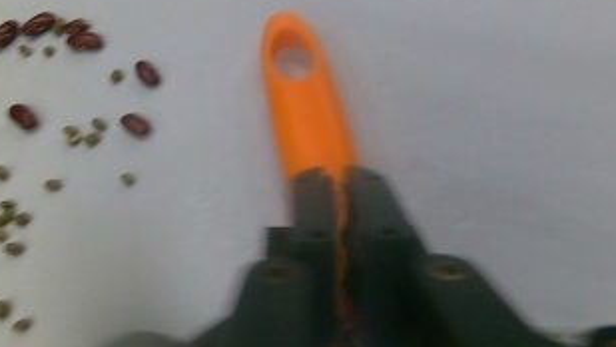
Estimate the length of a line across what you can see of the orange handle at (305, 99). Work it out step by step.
Physical size: about 2.3 cm
Endpoints: (272, 109), (334, 91)
Size in the image = sqrt((334 - 272)^2 + (109 - 91)^2) = 65 px
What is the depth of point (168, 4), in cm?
19.2
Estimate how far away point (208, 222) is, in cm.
14.6
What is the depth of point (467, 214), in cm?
13.7
